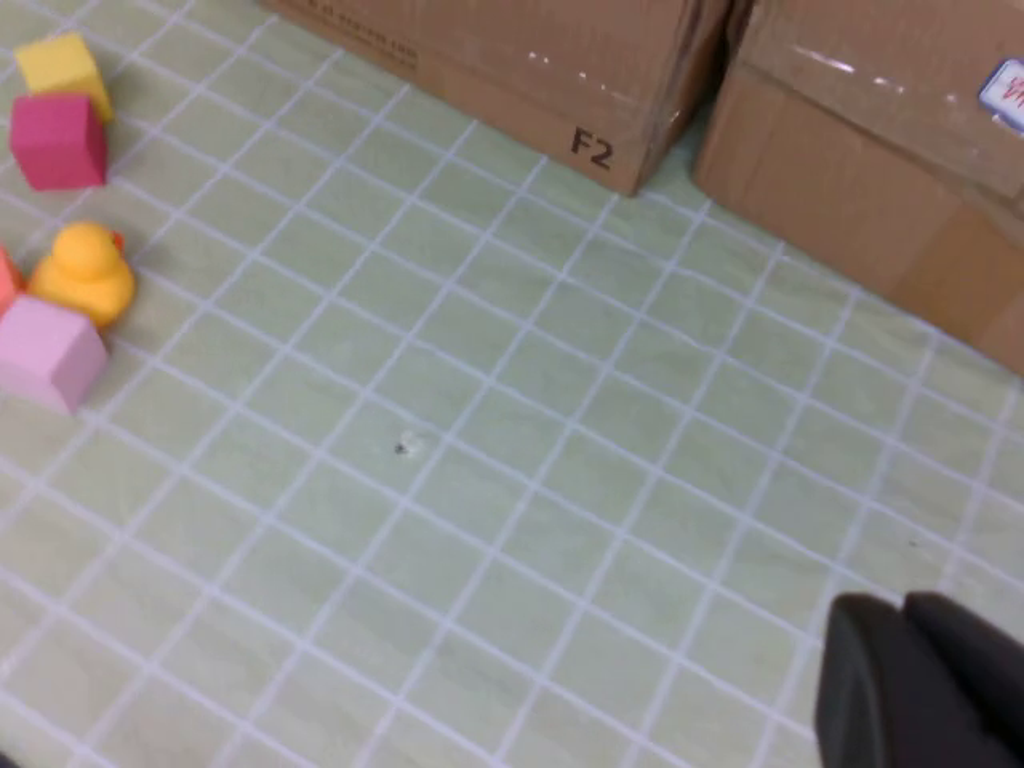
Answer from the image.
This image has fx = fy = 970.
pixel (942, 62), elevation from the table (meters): 0.152
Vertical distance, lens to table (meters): 0.421
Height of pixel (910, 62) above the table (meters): 0.145
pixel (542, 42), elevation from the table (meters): 0.080
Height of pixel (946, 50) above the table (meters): 0.158
